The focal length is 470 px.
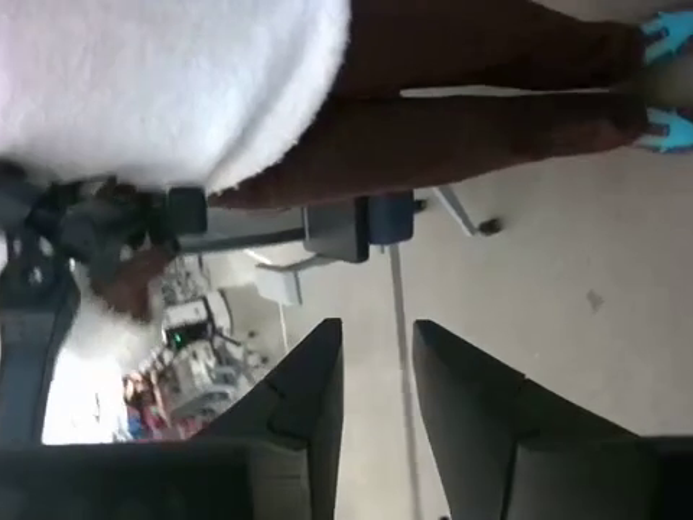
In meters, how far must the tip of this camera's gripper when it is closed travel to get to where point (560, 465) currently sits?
0.06

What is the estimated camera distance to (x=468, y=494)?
77 millimetres

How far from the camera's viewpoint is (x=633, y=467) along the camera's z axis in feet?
0.14

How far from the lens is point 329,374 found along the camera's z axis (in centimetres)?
7.7

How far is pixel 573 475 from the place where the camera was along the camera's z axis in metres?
0.05

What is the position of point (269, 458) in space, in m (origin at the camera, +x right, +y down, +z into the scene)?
(-0.006, 0.015, 0.035)

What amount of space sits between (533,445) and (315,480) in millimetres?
28

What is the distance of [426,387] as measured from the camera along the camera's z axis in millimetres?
96

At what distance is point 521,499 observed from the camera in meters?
0.06

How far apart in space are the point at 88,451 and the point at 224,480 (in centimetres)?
1.0

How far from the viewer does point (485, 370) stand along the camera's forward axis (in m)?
0.08

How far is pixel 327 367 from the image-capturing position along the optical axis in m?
0.08

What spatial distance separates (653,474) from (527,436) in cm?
2.2

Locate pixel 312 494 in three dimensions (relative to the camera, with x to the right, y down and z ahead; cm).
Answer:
(-0.4, 3.1, 6.1)

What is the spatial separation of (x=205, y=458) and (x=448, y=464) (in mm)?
63

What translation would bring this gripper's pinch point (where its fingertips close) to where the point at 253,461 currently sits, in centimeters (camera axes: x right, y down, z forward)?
(-1.7, -0.3, -7.5)

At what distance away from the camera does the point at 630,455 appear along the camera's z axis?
0.04 metres

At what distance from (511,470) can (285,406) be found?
0.105ft

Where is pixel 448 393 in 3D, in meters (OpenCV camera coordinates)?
(0.018, 0.024, 0.085)
